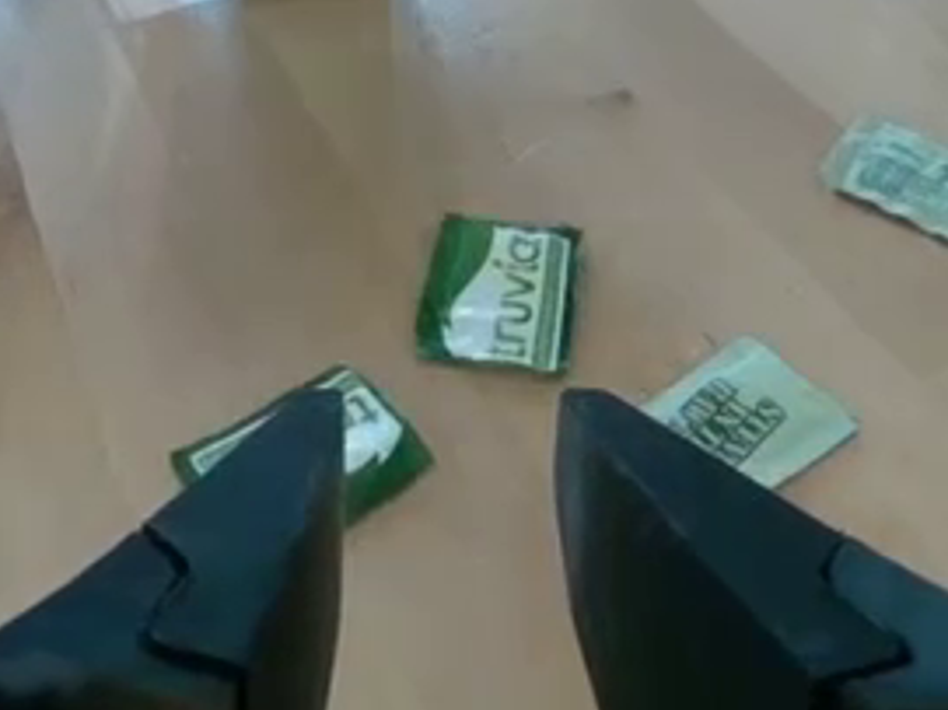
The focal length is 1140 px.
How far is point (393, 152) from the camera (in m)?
0.352
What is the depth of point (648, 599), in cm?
8.0
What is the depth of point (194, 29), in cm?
40.9
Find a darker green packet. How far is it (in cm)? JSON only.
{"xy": [498, 292], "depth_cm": 30.6}
